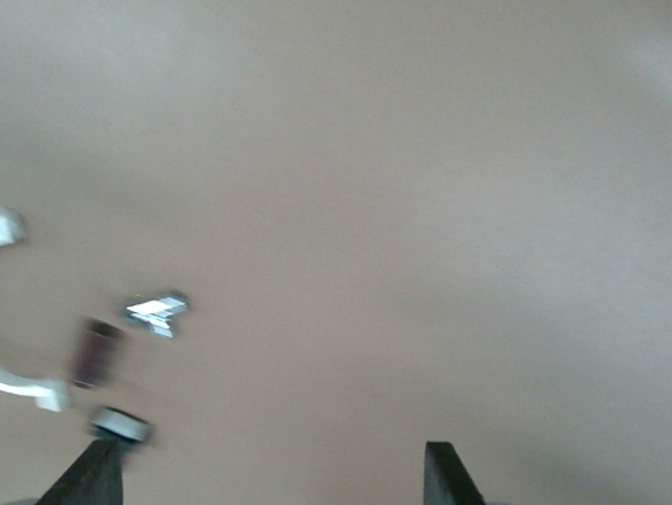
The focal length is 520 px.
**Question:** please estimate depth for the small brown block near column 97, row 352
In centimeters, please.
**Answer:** Looks like 50.4 cm.

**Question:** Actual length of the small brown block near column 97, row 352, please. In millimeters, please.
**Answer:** Roughly 66 mm.

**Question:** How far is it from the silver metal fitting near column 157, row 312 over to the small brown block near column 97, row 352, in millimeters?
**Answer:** Around 75 mm.

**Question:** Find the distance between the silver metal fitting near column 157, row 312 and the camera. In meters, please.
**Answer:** 0.493 m from the camera.

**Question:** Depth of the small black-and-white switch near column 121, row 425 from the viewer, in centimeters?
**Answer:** Depth: 51.5 cm.

